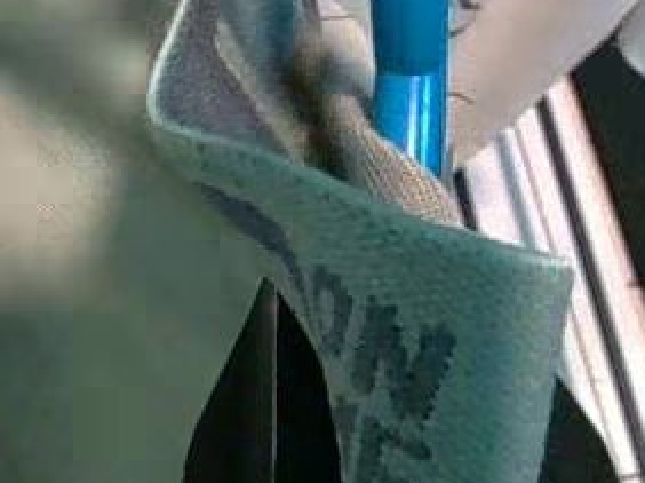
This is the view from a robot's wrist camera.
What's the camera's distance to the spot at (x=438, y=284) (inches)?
2.3 in or so.
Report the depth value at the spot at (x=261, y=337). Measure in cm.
That's 7.6 cm.
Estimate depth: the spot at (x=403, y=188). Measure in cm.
It's 8.3 cm away.
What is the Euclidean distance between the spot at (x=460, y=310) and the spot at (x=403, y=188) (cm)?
Around 2.7 cm.
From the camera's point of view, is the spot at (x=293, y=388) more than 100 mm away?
no
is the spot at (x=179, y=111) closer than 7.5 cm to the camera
no
